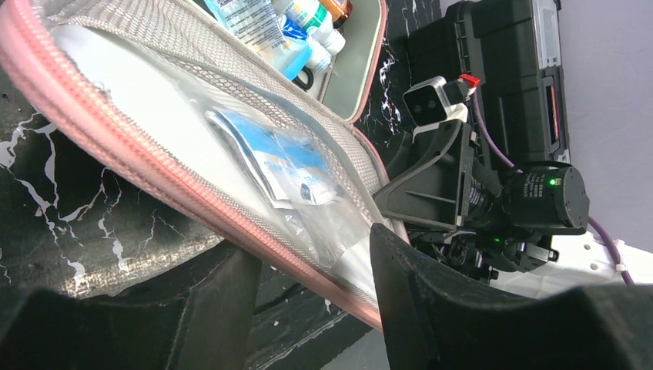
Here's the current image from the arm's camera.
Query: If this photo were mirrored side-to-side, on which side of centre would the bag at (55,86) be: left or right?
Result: right
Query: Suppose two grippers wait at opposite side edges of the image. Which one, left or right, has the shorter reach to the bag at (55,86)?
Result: left
